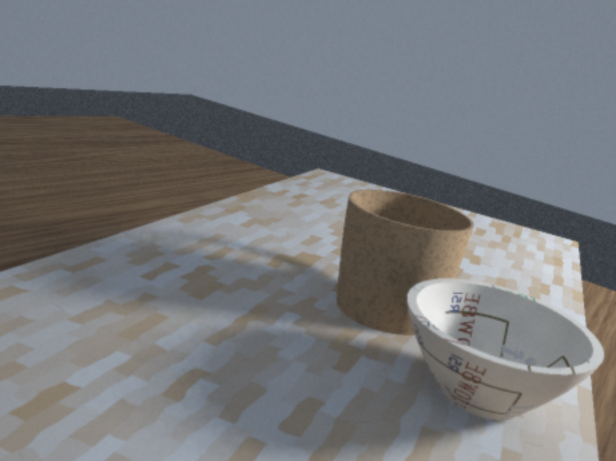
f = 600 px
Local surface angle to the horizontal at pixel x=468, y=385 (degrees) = 56
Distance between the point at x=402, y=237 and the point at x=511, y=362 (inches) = 4
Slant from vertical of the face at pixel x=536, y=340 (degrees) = 32
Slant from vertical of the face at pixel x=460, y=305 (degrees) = 29
